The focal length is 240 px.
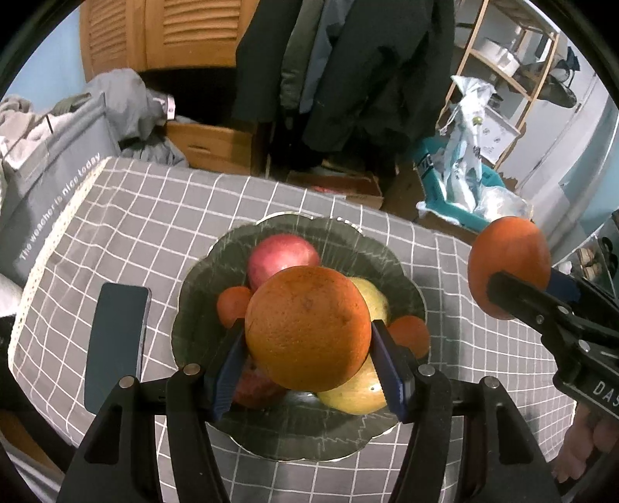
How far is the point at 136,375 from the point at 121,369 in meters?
0.020

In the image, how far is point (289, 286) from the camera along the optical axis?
0.313 feet

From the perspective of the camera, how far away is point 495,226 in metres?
0.106

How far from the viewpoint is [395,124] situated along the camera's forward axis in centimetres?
46.7

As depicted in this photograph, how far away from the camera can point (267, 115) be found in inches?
17.74

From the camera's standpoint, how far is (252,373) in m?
0.164

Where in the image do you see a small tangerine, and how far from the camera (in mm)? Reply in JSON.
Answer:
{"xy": [232, 304], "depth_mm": 205}

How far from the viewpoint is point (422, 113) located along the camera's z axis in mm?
413

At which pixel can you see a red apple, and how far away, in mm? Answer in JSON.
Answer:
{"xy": [282, 255], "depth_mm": 204}

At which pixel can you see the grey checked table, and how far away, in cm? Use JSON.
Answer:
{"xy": [128, 217], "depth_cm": 25.4}

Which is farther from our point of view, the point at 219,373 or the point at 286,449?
the point at 286,449

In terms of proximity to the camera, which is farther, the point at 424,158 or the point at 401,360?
the point at 424,158

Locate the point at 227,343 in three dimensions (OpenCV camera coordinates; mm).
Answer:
(-33, 34, 89)

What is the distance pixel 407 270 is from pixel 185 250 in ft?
0.924

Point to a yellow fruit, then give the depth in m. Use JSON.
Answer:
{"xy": [354, 395], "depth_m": 0.164}

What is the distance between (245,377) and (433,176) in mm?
522

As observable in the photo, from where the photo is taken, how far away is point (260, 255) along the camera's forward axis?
20.8 centimetres

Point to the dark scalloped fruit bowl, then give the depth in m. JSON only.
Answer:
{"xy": [201, 286], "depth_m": 0.211}

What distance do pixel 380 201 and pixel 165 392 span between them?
690mm

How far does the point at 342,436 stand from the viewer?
0.625ft

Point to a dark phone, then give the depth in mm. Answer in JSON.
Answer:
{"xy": [116, 341], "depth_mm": 183}

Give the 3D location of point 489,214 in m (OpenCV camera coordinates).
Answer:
(0.466, -0.119, 0.468)

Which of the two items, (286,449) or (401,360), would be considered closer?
(401,360)
